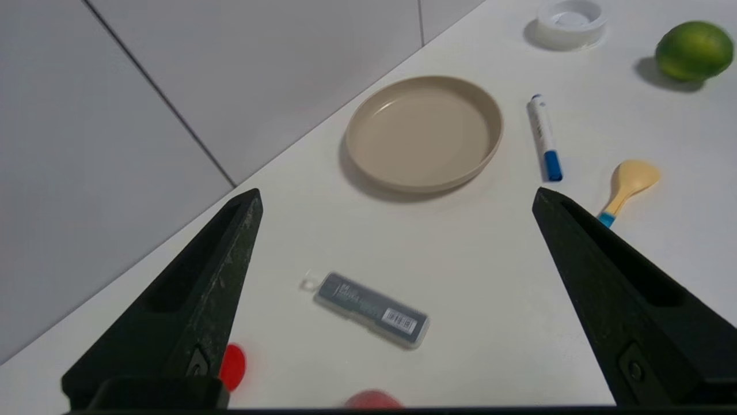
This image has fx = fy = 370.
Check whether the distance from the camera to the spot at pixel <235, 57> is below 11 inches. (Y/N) N
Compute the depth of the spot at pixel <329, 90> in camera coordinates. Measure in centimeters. Approximately 57.6 centimeters
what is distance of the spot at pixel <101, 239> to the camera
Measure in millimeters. Approximately 463 millimeters
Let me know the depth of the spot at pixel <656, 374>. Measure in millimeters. Approximately 69 millimeters
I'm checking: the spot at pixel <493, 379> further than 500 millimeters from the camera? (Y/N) N
